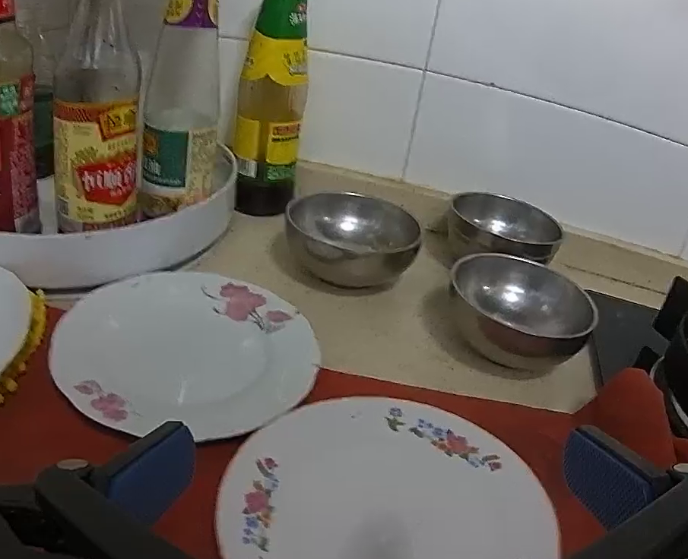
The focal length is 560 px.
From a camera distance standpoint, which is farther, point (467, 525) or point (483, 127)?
point (483, 127)

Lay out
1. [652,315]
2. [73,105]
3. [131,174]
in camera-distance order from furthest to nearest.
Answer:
[652,315], [131,174], [73,105]

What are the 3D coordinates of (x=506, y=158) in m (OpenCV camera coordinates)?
(0.169, -0.128, 0.569)

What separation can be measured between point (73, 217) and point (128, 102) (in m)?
0.092

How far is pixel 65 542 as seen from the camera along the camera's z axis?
0.073 m

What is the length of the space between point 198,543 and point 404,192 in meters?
0.438

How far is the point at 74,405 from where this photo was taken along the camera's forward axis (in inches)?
12.09

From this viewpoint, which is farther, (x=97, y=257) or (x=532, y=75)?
(x=532, y=75)

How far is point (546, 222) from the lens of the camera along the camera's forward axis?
53.7 centimetres

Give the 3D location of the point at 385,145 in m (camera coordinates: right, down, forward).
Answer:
(0.044, -0.143, 0.594)

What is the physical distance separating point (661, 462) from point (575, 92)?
1.266 feet

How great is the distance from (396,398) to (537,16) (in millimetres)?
394

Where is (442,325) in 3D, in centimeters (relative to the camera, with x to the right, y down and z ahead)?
(7.9, 3.7, 45.1)

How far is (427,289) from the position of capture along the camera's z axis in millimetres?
499

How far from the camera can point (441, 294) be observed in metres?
0.495

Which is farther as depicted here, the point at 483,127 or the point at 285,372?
the point at 483,127

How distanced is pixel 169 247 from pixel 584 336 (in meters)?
0.314

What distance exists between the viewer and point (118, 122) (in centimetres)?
35.6

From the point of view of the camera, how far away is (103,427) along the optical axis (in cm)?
29.6

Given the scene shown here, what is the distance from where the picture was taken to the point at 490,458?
296mm

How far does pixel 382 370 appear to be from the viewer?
1.281 ft

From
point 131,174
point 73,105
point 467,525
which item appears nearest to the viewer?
point 467,525

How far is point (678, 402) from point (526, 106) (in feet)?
1.081
